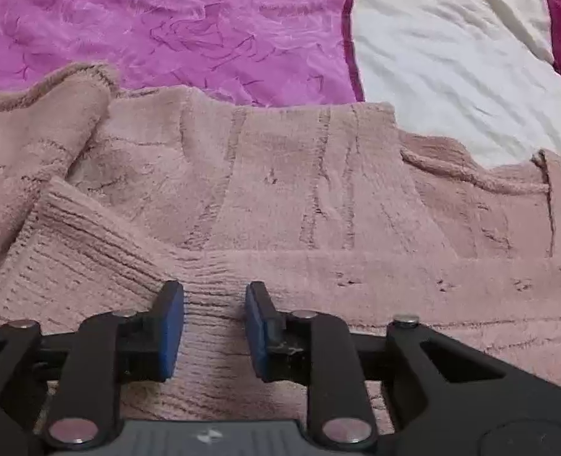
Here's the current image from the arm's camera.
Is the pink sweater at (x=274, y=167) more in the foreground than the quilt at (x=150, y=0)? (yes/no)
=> yes
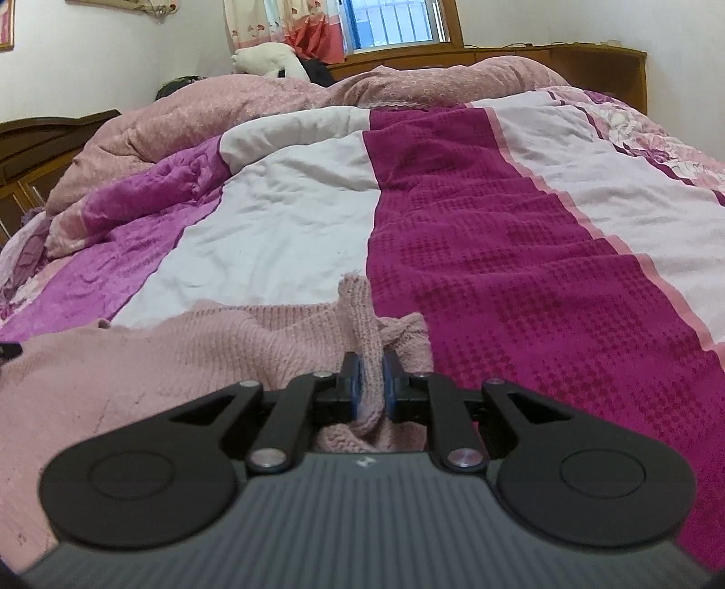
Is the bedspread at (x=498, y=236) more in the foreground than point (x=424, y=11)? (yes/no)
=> yes
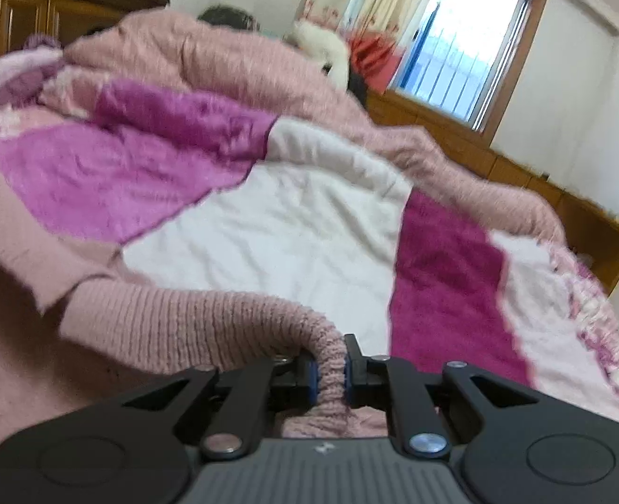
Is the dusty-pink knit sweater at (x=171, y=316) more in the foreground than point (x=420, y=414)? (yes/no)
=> no
